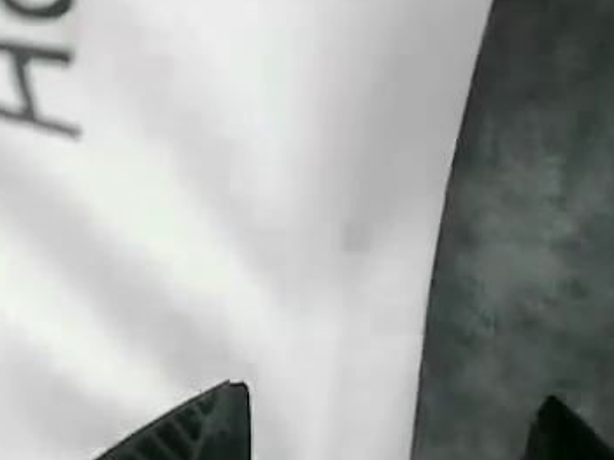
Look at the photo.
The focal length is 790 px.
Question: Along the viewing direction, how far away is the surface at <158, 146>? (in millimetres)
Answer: 150

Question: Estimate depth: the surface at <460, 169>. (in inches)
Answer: 5.9

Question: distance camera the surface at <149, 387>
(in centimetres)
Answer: 17.1

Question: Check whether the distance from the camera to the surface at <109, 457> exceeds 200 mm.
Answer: no

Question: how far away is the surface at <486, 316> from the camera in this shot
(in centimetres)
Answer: 16.1

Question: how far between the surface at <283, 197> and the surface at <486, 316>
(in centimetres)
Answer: 4.9

